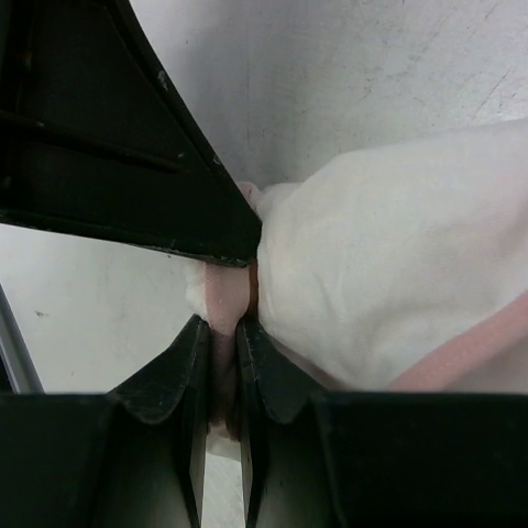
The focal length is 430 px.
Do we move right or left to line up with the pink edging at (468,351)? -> right
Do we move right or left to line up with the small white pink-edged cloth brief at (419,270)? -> right
